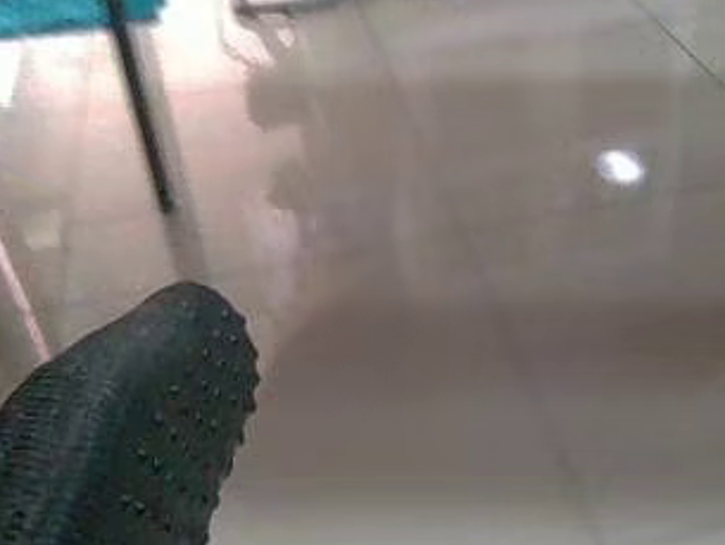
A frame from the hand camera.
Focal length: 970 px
camera-to-point [597, 524] distance (inches) = 37.5
point [614, 534] depth estimate (inches) = 37.1
point [614, 534] distance from point [571, 491] (inches) = 2.5
deeper object, point [82, 308] vs point [571, 491] = point [82, 308]
3D distance between point [82, 308] and point [571, 441] (inches) = 25.7
camera-to-point [571, 441] distance (inches) = 40.8
